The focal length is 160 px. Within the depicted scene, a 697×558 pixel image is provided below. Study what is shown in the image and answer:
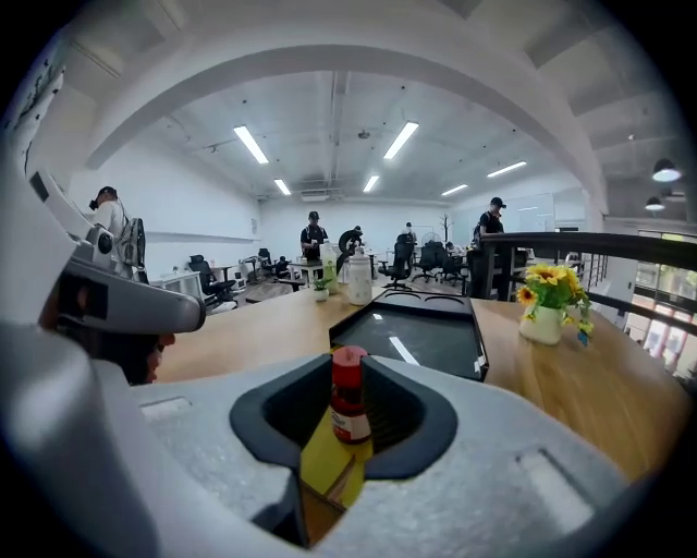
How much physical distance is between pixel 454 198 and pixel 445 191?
0.660m

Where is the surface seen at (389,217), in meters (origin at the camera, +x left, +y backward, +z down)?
(-1.445, -5.369, -2.059)

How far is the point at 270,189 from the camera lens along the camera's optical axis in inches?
198.08

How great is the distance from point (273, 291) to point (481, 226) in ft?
14.896

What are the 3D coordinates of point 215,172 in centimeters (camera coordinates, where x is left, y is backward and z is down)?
(327.0, -301.4, -259.4)

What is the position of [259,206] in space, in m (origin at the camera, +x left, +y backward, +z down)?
(3.303, -5.523, -2.680)

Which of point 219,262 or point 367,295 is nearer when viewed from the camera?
point 367,295

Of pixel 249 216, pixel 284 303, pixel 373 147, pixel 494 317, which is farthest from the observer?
pixel 249 216

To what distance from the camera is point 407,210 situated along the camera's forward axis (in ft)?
17.488

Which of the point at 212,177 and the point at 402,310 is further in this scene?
the point at 212,177

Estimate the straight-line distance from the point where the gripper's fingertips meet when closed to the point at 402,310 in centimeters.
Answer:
23.6

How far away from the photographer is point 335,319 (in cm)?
44.9

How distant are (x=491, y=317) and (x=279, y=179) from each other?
4.973 m

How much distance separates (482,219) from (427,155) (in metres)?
2.687

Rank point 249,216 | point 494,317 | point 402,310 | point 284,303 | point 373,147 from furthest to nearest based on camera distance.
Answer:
point 249,216, point 373,147, point 284,303, point 494,317, point 402,310

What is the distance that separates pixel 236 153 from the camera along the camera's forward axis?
9.075 ft

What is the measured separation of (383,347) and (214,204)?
4.846 metres

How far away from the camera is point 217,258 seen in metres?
3.562

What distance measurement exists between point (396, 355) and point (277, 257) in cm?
606.1

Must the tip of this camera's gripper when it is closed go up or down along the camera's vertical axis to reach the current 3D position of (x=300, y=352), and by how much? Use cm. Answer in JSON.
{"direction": "down", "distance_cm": 9.6}

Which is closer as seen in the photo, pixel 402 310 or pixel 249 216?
pixel 402 310

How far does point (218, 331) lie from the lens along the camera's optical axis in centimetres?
36.2

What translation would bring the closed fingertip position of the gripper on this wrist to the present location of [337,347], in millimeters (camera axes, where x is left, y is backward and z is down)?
(7, -118, 46)

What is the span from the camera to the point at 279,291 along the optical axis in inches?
155.75

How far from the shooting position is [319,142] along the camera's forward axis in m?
3.062

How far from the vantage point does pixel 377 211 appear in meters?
5.378

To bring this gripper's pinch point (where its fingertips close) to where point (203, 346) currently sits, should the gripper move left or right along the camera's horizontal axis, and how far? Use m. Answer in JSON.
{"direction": "left", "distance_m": 0.325}
